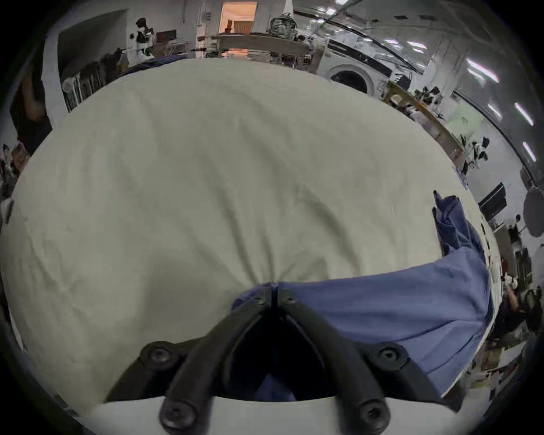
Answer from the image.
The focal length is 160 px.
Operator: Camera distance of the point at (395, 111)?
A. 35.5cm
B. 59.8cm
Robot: B. 59.8cm
